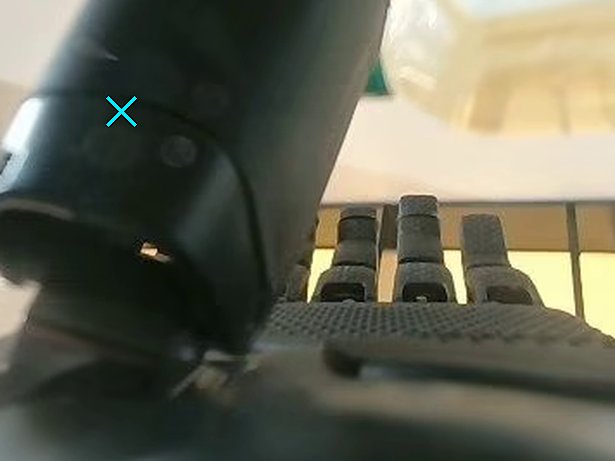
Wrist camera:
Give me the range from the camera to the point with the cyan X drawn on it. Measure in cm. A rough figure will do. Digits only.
5
